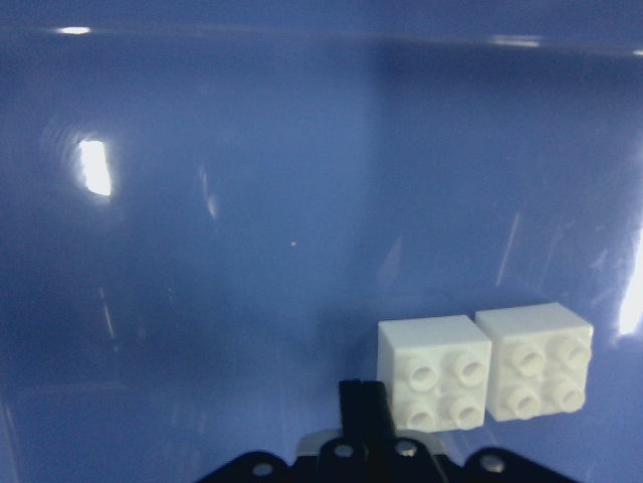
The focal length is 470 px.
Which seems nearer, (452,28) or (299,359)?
(452,28)

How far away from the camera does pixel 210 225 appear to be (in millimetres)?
152

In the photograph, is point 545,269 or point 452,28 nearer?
point 452,28

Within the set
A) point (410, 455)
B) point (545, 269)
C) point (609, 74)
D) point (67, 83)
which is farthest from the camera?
point (545, 269)

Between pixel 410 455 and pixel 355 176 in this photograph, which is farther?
pixel 355 176

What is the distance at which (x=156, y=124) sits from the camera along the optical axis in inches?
5.47

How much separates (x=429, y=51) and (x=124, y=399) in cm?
15.9

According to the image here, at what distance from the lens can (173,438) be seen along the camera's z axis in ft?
0.59

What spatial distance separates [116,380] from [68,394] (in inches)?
0.68

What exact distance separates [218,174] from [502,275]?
11.0 centimetres

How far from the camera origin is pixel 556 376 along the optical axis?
0.16m

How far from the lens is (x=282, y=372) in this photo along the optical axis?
0.583 ft

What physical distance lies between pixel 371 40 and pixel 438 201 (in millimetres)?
57

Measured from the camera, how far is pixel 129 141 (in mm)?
140

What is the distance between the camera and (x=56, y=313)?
0.512ft

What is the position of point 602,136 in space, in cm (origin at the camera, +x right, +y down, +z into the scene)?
(9.5, -3.6, 16.4)

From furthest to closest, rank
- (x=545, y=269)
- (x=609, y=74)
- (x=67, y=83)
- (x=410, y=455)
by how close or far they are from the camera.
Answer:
(x=545, y=269) → (x=609, y=74) → (x=67, y=83) → (x=410, y=455)

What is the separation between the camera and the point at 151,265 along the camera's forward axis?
0.15 m

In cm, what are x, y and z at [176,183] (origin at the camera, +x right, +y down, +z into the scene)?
(-4.8, -1.8, 14.6)

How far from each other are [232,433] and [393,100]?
0.450 feet

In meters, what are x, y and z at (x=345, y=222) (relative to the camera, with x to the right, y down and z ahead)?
(0.005, -0.006, 0.159)

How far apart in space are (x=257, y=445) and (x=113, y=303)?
0.265 ft

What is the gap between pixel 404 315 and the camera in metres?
0.17
